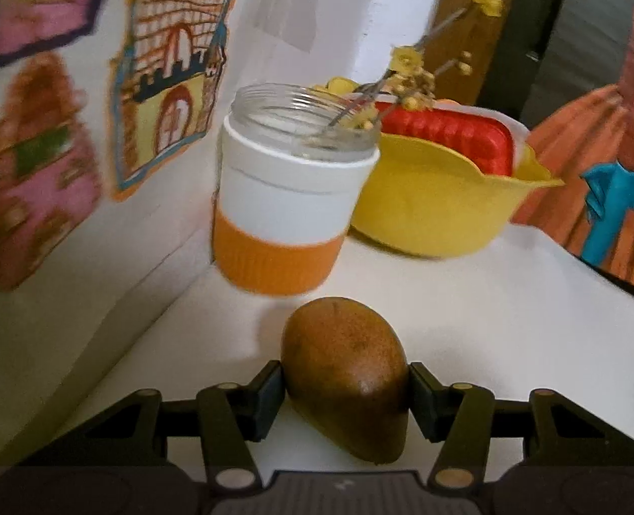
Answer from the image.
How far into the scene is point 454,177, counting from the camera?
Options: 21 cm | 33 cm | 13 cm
21 cm

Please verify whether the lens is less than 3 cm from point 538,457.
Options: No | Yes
No

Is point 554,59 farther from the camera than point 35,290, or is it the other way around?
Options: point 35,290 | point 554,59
point 554,59

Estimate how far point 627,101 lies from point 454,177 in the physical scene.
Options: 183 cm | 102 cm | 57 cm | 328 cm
57 cm

